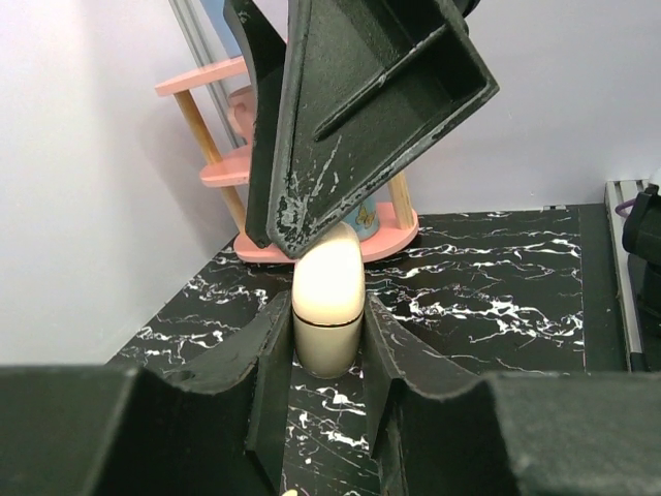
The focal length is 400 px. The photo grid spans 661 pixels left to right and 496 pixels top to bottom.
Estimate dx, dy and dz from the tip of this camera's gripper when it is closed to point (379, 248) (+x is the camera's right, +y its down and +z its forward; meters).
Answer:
(0.082, -0.025, 0.527)

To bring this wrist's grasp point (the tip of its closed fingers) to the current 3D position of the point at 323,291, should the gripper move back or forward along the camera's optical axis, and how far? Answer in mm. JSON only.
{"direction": "back", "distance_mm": 34}

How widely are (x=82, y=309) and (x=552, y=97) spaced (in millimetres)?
839

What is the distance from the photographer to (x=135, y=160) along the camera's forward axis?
735 mm

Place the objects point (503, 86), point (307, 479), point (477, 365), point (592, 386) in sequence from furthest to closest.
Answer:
point (503, 86), point (477, 365), point (307, 479), point (592, 386)

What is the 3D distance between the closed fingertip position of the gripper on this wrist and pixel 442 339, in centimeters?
40.2

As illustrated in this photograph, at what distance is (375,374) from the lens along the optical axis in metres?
0.095

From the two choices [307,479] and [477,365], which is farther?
[477,365]

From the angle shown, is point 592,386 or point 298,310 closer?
point 592,386

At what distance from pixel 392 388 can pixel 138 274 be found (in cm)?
77.2

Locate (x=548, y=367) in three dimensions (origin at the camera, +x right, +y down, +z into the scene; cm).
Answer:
(23.8, 12.6, 43.7)

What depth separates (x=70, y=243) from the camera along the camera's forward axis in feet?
2.092

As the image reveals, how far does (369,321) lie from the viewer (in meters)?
0.114

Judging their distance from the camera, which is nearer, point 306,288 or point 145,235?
point 306,288

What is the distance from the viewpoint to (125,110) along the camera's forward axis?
28.14 inches

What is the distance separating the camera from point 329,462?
0.421m

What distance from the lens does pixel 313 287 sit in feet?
0.381

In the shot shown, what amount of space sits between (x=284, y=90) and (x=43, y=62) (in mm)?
679

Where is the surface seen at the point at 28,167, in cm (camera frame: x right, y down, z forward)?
(-44.5, -12.3, 58.4)

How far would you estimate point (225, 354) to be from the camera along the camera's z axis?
0.286ft

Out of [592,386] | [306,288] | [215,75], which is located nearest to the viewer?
[592,386]

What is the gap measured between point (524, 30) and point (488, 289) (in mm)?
400

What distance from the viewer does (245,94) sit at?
678mm

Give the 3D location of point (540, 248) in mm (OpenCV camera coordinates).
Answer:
(313, -5, 600)

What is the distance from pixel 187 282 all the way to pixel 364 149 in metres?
0.790

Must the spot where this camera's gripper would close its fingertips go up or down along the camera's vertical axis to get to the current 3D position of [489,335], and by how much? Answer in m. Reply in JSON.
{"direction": "down", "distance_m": 0.084}

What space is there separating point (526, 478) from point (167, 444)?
33mm
